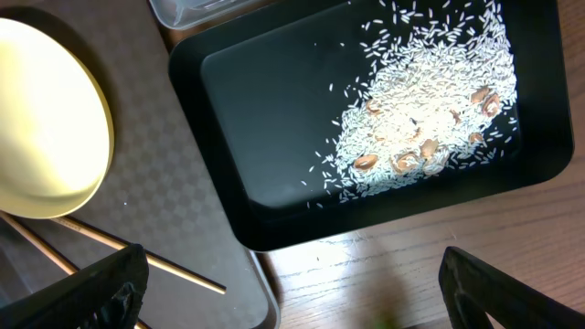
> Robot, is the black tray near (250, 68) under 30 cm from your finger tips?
yes
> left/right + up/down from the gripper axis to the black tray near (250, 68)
3.5 cm left, 3.9 cm up
